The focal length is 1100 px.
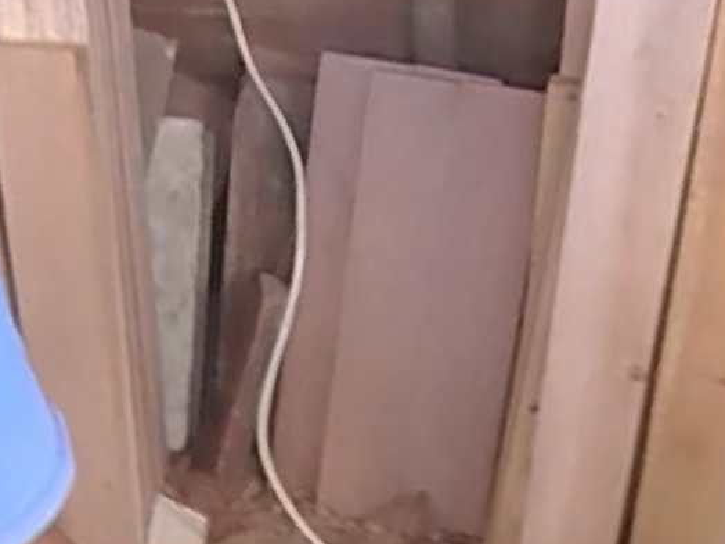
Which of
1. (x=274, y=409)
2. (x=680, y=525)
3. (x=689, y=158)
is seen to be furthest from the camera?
(x=274, y=409)

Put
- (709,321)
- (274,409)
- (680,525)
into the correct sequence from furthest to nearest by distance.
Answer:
(274,409) → (680,525) → (709,321)

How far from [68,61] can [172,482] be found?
671 millimetres

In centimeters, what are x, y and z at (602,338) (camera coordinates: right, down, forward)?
(25.2, 7.0, 113.8)

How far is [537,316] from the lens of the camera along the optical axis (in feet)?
3.891

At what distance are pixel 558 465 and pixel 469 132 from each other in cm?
40.7

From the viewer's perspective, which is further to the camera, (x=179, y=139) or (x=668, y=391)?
(x=179, y=139)

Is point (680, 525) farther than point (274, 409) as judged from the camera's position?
No

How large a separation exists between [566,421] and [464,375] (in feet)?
0.796

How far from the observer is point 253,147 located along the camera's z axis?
1.474 m

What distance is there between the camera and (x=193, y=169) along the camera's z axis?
1.514 meters

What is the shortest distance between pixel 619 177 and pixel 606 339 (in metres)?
0.183

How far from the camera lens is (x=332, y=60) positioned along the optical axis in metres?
1.375

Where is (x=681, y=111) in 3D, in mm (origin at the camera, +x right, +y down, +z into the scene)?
(297, -150, 1002)

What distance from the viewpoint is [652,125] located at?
101.8 cm

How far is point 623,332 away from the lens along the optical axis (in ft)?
3.691

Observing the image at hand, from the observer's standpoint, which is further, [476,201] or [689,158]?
[476,201]

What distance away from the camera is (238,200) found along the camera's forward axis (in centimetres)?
150.5

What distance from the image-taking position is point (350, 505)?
1.478m

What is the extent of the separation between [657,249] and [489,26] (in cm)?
45.9

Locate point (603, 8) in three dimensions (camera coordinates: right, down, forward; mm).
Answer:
(225, -246, 1008)

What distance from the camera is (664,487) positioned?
1309 millimetres

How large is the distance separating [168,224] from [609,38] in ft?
2.396
